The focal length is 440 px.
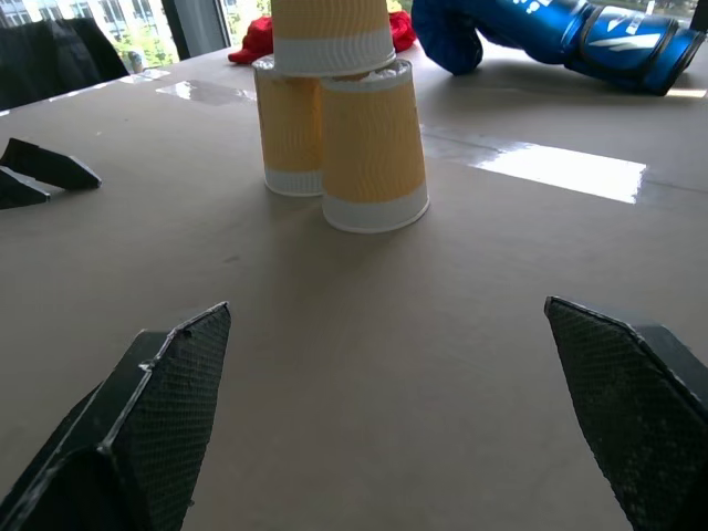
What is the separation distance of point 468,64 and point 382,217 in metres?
0.337

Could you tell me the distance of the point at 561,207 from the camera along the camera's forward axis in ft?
0.868

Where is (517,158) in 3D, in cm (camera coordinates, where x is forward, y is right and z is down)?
(32.0, 12.4, -7.8)

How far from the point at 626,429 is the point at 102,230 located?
32.5 centimetres

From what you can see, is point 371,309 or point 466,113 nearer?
point 371,309

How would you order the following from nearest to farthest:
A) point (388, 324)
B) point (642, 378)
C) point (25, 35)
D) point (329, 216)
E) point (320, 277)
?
point (642, 378), point (388, 324), point (320, 277), point (329, 216), point (25, 35)

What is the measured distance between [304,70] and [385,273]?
0.400 ft

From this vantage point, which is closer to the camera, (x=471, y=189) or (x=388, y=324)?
(x=388, y=324)

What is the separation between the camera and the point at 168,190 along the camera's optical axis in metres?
0.346

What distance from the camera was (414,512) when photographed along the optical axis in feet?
0.435

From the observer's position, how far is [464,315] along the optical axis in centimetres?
19.7

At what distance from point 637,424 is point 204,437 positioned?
75mm

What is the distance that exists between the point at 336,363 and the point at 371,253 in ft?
0.259

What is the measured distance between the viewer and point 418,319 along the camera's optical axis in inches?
7.81

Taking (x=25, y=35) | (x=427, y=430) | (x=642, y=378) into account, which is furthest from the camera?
(x=25, y=35)

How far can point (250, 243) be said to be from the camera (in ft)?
0.886

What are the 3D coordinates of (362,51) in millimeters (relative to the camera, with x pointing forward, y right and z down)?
(235, 8, -115)

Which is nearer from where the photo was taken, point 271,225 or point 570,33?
point 271,225

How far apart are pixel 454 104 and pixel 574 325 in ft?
1.249

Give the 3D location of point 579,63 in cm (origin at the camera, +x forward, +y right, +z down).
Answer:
(42.5, 22.5, -19.7)

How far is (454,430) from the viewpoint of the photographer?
0.153 metres

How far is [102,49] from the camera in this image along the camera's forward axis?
3.325 ft

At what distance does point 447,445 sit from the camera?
0.149 metres
